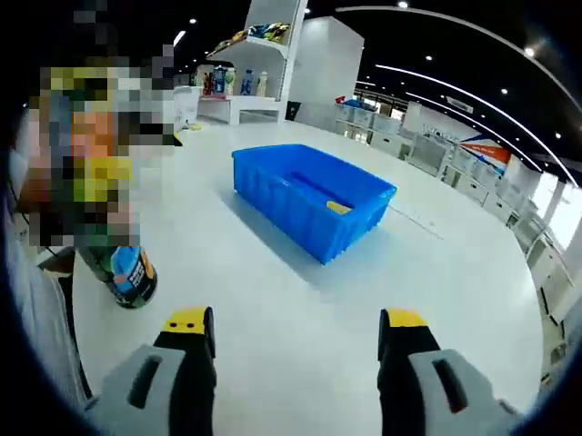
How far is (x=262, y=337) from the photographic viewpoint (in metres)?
0.143

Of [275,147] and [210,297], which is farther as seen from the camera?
[275,147]

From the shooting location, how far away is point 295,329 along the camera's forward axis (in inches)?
6.11

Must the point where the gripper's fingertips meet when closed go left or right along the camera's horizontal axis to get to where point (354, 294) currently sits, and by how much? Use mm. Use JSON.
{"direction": "right", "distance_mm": 48}

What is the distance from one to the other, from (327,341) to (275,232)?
0.160 m

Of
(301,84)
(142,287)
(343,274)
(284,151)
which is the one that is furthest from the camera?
(301,84)

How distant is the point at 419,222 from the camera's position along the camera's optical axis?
1.165 feet

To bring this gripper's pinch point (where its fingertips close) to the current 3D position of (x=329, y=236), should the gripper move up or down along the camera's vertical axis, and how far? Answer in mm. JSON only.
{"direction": "up", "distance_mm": 37}

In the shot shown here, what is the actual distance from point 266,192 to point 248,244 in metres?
0.077

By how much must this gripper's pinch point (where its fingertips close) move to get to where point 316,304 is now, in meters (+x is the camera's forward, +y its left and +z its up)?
(0.053, -0.004, -0.031)

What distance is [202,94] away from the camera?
1.066 m

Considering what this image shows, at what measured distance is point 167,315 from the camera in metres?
0.133

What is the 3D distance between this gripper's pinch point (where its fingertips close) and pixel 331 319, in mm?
62

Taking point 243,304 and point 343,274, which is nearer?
point 243,304

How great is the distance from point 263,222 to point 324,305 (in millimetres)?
149

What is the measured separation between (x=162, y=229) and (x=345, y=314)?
0.853 ft

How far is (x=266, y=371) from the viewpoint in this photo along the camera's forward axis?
118mm

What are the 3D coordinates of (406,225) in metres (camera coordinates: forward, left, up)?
(0.333, -0.207, -0.013)

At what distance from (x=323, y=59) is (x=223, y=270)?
293.9cm

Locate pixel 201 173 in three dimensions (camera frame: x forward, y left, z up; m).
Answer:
(0.376, 0.218, 0.100)

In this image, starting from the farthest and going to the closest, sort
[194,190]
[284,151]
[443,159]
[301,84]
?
1. [301,84]
2. [443,159]
3. [284,151]
4. [194,190]

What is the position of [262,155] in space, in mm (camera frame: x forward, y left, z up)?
(329, 69, 114)

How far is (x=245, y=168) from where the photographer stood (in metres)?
0.278

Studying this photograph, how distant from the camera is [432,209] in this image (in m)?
0.428

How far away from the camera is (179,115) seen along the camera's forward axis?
2.577 ft

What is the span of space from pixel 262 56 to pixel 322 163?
111.8 cm

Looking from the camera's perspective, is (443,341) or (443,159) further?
(443,159)
